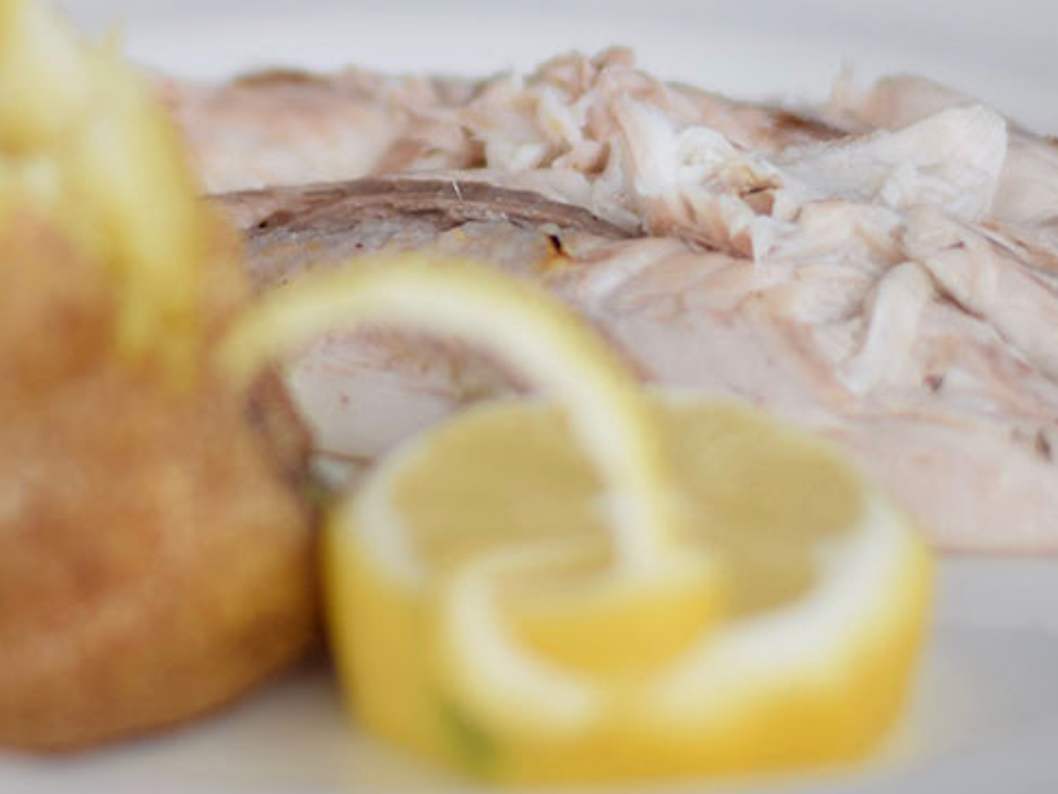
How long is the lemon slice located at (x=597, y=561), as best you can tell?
67mm.
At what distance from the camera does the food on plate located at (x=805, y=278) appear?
381mm.
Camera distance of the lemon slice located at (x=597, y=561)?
297mm.
